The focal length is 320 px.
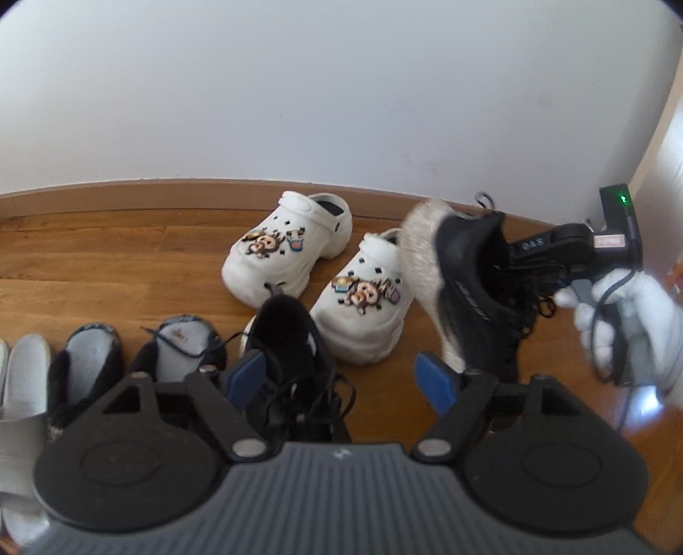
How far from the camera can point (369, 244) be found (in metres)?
0.373

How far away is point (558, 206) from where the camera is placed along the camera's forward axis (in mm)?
661

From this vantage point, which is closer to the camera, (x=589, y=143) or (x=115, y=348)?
(x=115, y=348)

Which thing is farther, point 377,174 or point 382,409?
point 377,174

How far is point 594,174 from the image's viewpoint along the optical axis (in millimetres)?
606

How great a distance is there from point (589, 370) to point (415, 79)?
1.903ft

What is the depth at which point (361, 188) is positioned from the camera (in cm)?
53.4

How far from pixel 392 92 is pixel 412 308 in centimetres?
33.2

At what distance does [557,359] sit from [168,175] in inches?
27.74

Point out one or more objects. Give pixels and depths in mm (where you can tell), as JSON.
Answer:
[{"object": "white clogs", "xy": [363, 302], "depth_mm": 347}, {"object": "floor", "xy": [107, 274], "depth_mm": 351}, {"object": "black sneaker", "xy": [478, 287]}]

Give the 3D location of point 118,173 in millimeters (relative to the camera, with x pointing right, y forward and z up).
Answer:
(-368, 399, 178)

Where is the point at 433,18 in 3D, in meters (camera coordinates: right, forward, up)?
(0.137, 0.340, 0.403)

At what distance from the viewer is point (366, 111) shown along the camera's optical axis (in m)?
0.438

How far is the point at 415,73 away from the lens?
0.405 m

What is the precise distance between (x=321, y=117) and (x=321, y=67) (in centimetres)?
8.0

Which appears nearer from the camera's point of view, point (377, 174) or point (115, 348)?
point (115, 348)

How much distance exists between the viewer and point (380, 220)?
1.872ft

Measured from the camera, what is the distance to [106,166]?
38.4 cm
